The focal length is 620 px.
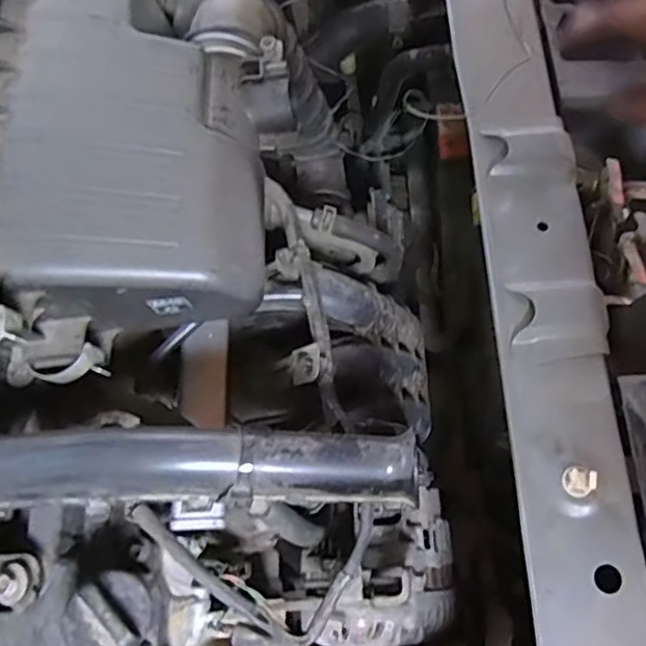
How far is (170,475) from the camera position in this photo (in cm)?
33.1

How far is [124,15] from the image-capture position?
1.337ft

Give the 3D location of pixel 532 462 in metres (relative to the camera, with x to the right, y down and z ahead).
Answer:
(0.129, 0.085, 0.365)

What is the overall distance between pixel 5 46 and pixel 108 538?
309 millimetres

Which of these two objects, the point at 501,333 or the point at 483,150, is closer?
the point at 501,333

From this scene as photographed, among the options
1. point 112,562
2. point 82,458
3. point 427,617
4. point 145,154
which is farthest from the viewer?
point 427,617

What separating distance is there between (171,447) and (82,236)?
0.121 m

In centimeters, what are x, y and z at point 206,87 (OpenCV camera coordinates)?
(-7.0, -14.7, 40.0)

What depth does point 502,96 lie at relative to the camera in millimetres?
463

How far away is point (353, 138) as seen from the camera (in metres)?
0.810

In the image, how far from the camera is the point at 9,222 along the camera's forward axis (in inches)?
13.52

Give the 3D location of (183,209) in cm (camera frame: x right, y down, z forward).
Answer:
(-7.6, -6.4, 36.3)

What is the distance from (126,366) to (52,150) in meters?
0.156

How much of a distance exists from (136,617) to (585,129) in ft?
1.554

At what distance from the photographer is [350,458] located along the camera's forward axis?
0.345m

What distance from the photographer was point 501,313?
1.321 feet

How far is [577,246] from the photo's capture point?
0.412 meters

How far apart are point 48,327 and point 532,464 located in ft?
0.983

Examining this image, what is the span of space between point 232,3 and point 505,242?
0.253 m

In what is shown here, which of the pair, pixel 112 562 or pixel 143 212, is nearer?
pixel 143 212

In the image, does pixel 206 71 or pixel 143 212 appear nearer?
pixel 143 212

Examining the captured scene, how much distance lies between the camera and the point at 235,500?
329 mm

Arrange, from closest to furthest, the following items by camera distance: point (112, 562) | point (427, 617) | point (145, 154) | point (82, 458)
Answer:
1. point (82, 458)
2. point (145, 154)
3. point (112, 562)
4. point (427, 617)
